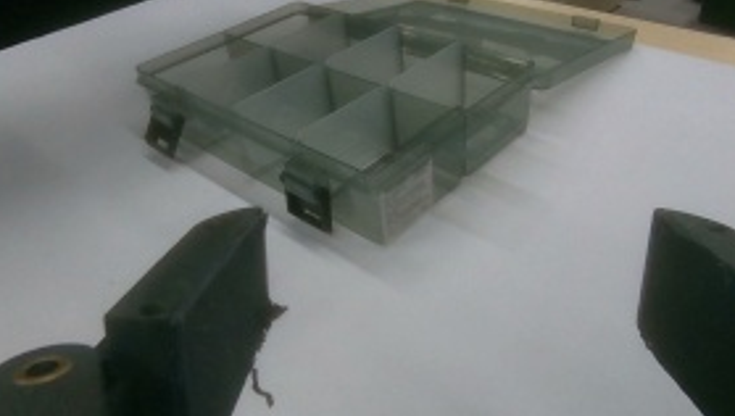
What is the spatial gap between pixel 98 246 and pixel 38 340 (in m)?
0.057

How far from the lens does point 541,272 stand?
0.241m

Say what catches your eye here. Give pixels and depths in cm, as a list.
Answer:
- box (346, 109): 27.5 cm

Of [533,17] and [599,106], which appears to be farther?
[533,17]

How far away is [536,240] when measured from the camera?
256 mm

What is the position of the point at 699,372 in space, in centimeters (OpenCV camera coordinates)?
(4.9, 2.4, 8.1)

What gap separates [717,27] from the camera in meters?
1.894

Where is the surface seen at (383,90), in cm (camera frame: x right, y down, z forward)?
(0.8, -5.8, 28.6)

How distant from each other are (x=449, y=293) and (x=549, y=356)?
0.048 metres

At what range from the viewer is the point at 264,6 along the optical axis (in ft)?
1.742

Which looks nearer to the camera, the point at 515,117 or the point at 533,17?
the point at 515,117

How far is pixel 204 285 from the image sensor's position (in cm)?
7.4

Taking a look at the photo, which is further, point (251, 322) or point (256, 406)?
point (256, 406)

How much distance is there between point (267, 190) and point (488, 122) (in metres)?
0.120

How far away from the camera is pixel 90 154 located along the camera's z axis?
13.94 inches

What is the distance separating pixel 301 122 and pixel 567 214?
0.148 metres

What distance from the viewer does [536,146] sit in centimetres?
31.3

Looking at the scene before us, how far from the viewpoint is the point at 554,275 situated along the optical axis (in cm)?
23.9
